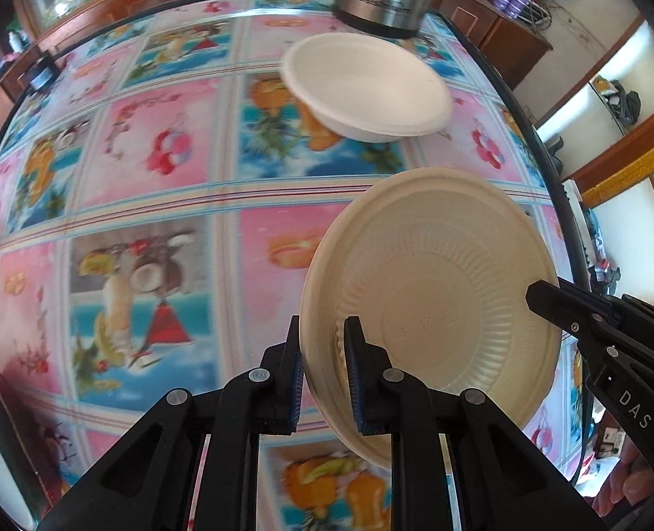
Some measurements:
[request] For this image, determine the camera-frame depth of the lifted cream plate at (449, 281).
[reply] About 14.8 cm
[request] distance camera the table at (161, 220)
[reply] About 15.3 cm
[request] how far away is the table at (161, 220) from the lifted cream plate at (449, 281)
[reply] About 18.7 cm
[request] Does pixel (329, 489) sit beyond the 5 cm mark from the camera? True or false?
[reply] True
